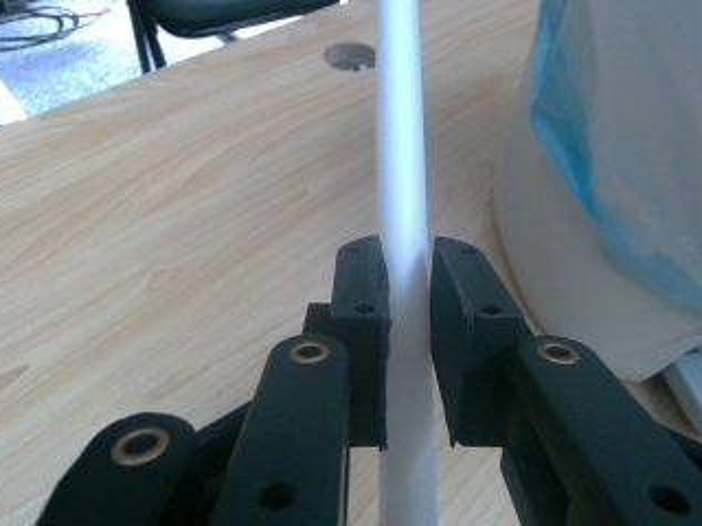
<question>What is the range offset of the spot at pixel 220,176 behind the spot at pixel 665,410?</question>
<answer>9.2cm</answer>
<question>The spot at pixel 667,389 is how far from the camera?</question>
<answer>22.9cm</answer>
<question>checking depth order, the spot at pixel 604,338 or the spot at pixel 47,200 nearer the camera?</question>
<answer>the spot at pixel 604,338</answer>
